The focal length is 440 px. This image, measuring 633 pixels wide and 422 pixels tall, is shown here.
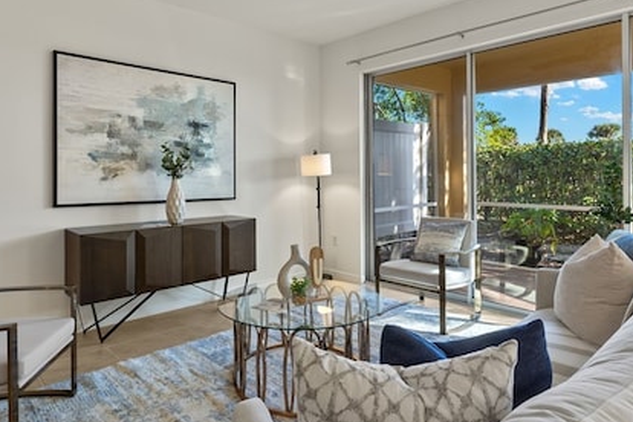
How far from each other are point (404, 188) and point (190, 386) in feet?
10.3

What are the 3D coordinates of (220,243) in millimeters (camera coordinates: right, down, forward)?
(-844, 280, 3877)

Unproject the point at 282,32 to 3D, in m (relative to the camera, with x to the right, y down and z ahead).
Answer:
(-0.38, -1.96, 4.73)

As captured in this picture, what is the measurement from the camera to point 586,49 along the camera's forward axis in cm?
345

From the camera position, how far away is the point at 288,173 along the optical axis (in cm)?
497

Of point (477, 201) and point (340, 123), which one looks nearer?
point (477, 201)

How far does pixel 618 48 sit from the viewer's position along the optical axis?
10.7ft

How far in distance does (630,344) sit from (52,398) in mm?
2624

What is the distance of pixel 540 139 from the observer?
375 centimetres

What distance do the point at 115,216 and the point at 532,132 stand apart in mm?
3583

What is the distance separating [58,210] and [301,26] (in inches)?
115

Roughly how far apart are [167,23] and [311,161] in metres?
1.91

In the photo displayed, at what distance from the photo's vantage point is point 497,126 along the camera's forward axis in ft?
13.1

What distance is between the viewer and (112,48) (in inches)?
139

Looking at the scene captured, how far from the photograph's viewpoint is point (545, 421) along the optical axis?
0.63 metres

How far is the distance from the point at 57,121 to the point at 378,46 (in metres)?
3.15

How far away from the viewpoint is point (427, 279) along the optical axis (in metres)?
3.40

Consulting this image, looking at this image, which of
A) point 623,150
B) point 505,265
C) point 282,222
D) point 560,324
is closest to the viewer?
point 560,324

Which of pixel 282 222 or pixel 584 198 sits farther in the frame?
pixel 282 222

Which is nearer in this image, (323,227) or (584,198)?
(584,198)

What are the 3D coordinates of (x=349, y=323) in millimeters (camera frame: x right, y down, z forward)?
(165, 575, 2337)

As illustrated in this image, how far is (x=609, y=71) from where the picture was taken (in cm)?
334

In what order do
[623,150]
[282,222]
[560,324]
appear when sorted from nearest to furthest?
[560,324]
[623,150]
[282,222]
